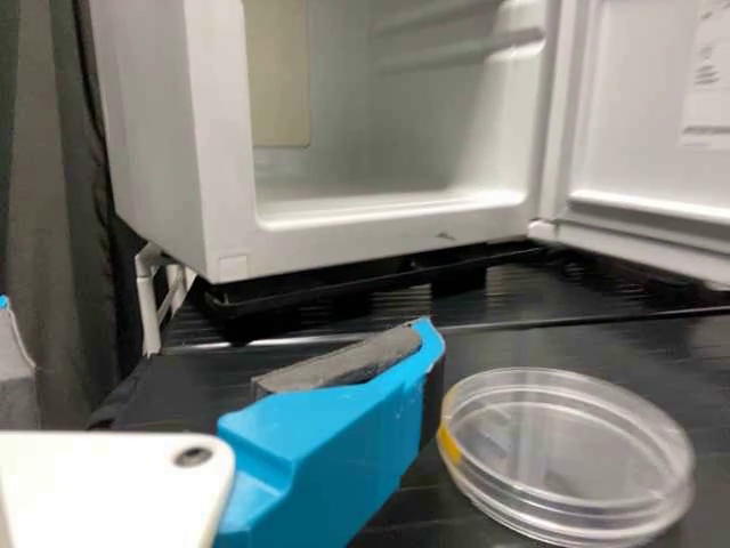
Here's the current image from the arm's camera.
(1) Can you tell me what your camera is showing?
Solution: A blue gripper finger with a grey pad is next to a clear round dish on a dark surface, in front of an open, empty white appliance that looks like a small fridge.
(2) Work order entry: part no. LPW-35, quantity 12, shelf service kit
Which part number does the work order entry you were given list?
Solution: The part number listed is LPW-35.
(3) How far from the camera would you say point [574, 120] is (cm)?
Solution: 42.6 centimetres.
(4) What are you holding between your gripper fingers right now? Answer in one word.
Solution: Nothing
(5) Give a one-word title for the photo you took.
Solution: Workspace
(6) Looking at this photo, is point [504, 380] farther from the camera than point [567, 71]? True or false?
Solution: False.
